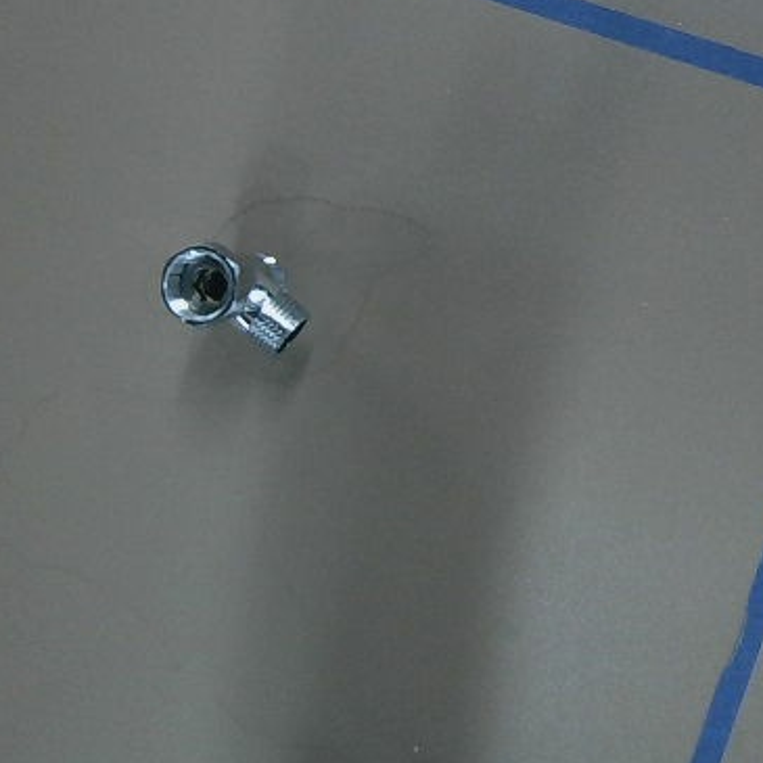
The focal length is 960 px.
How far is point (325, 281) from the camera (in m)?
0.354
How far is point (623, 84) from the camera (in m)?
0.347
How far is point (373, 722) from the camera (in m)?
0.355
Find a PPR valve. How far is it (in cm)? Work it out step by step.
Pixel: (210, 283)
Endpoints: (164, 268), (308, 317)
Size in pixels = √((308 − 164)² + (317 − 268)²) = 152 px
Physical size ≈ 4.9 cm
Depth = focal length × physical size / size in pixels = 960 × 4.9 / 152 = 30.9 cm
